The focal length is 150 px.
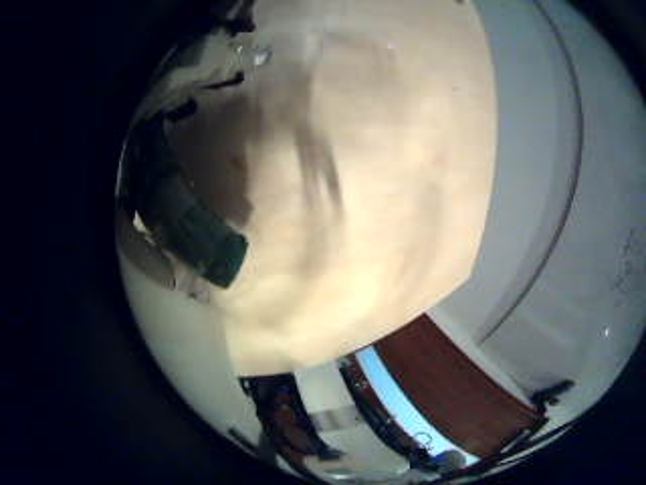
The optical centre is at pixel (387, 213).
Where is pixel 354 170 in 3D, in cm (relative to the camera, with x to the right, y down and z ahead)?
(-2.2, -2.8, 9.6)

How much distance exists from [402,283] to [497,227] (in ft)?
2.33

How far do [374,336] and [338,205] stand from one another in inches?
8.49

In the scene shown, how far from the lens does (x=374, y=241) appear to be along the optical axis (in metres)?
0.12

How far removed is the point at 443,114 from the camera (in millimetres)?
114

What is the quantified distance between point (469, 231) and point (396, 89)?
204 millimetres

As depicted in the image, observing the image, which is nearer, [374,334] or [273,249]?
[273,249]

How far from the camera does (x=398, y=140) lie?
0.10 m

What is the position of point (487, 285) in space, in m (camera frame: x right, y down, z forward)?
(0.611, 0.442, 0.763)

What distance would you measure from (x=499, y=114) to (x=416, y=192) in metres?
0.70

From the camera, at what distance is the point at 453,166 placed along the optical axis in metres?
0.14

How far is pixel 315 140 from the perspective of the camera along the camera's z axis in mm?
77

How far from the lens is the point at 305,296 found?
10.9 centimetres

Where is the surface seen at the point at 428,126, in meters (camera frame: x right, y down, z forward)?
(0.034, -0.071, 0.111)

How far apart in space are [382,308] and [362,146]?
17.8 centimetres

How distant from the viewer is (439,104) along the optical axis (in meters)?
0.11

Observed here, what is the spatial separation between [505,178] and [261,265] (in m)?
0.79

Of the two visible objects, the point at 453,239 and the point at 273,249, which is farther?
the point at 453,239

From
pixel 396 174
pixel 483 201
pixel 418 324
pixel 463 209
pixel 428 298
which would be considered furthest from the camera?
pixel 418 324

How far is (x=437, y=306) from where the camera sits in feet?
4.25

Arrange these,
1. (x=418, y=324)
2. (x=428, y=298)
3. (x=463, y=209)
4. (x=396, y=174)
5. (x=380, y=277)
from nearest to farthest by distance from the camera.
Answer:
(x=396, y=174) → (x=380, y=277) → (x=463, y=209) → (x=428, y=298) → (x=418, y=324)

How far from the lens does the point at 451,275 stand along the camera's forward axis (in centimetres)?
23.6

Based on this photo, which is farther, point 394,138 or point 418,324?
point 418,324
